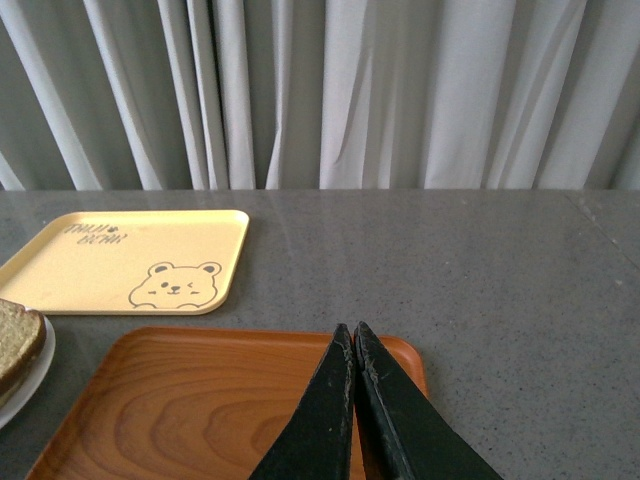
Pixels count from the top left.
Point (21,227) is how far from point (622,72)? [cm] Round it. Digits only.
92
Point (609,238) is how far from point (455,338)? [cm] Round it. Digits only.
33
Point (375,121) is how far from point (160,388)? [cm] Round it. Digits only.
47
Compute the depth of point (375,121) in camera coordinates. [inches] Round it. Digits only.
24
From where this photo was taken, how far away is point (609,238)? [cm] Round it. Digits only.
56
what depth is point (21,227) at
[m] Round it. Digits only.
0.62
